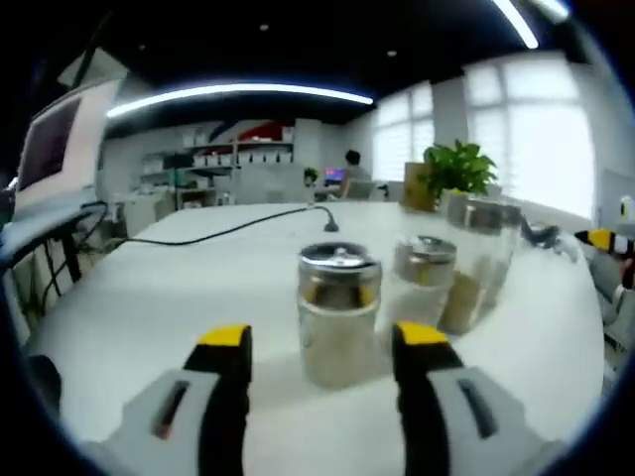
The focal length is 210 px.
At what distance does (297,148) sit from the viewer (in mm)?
4840

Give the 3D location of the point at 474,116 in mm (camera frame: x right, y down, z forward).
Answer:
(1906, -1503, 1761)

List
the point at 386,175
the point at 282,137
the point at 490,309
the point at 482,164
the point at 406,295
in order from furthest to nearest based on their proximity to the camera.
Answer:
the point at 282,137 → the point at 386,175 → the point at 482,164 → the point at 490,309 → the point at 406,295

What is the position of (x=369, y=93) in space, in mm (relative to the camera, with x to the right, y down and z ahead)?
(943, -2913, 3454)

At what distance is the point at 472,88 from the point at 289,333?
10.314ft

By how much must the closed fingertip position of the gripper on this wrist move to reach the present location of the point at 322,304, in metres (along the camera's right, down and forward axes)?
(0.002, -0.019, -0.032)

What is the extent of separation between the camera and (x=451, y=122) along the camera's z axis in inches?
84.20

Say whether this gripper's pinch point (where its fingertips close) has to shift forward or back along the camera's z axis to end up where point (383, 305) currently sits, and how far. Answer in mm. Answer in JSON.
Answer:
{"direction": "forward", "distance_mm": 82}

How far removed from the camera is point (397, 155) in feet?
11.21

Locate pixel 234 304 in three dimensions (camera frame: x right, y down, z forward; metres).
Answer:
(-0.094, 0.073, 0.196)

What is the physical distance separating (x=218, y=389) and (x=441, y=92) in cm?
349.4

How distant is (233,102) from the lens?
3928 mm

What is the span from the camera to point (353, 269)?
8.9 centimetres

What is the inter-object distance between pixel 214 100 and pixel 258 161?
2.03 m

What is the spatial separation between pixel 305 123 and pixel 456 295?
550.4 centimetres

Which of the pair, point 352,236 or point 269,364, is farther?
point 352,236

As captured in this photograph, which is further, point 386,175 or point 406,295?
point 386,175

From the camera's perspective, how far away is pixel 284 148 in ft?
15.51

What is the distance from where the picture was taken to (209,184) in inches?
175.21

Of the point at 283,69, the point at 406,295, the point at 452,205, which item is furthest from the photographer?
the point at 283,69

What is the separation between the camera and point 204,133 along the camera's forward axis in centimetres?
404.7

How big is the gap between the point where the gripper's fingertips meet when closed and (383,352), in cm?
6.7

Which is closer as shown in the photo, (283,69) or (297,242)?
(297,242)

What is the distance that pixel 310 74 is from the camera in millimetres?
2775

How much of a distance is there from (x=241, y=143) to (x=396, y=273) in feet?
16.62

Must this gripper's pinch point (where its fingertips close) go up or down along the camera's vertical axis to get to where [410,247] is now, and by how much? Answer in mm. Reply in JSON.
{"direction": "up", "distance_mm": 43}

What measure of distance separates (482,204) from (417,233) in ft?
1.38
